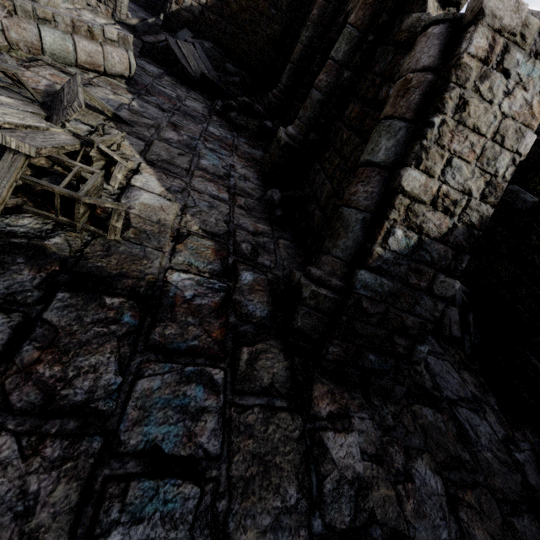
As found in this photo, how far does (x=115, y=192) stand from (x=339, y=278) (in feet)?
11.9

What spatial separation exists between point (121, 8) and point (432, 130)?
51.5 feet

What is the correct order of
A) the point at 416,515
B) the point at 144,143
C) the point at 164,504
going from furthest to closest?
the point at 144,143 → the point at 416,515 → the point at 164,504

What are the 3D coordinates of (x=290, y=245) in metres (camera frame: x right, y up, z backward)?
(0.43, 0.50, -5.57)

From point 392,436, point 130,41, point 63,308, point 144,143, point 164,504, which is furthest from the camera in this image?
point 130,41

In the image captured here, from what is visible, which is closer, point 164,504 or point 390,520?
point 164,504

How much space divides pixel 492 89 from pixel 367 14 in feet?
12.0

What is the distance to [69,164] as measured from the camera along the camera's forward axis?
335 centimetres

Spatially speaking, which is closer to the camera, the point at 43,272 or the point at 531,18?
the point at 43,272

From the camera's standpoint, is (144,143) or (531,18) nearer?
(531,18)

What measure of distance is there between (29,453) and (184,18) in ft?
54.4

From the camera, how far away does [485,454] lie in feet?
13.2

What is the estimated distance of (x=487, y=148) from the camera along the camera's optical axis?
10.7 feet

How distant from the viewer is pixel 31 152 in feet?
9.05

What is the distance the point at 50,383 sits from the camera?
220 centimetres

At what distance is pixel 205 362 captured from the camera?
115 inches

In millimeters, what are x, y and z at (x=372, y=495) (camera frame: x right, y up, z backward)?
(1056, -2325, -2781)

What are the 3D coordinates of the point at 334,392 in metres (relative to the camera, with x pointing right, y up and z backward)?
(0.83, -1.57, -3.46)

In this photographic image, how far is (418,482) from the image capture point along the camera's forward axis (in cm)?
314

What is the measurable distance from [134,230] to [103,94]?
4.91 metres

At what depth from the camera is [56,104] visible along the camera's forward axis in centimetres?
482

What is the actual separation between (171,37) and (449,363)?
51.6 feet

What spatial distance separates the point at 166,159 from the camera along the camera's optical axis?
565 cm
